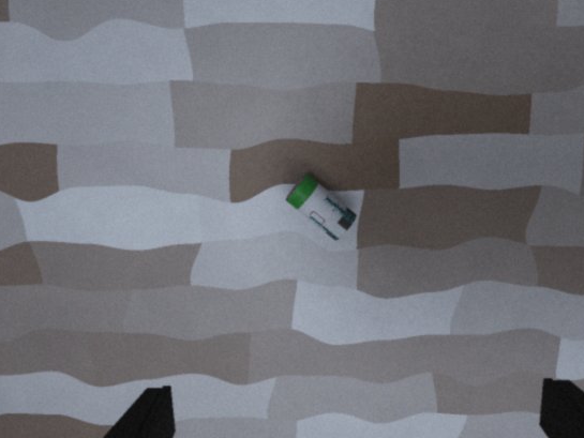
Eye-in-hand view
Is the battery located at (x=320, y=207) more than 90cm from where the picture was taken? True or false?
False.

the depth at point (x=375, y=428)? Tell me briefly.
Estimated at 47.9cm.

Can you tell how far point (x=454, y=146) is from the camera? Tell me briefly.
Looks like 42.3cm.

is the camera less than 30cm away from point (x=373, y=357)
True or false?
False.

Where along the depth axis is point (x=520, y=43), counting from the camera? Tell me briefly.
Around 40.6cm.

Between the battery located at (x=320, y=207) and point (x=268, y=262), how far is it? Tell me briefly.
7.1cm

